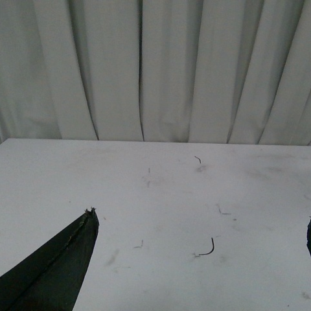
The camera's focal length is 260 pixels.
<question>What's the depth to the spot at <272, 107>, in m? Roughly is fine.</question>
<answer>0.61 metres</answer>
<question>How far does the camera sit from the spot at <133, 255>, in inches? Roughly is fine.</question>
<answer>15 inches</answer>
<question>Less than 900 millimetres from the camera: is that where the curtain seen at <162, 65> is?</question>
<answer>yes</answer>
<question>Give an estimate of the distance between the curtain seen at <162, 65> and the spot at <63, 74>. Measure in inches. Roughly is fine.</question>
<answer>9 inches</answer>
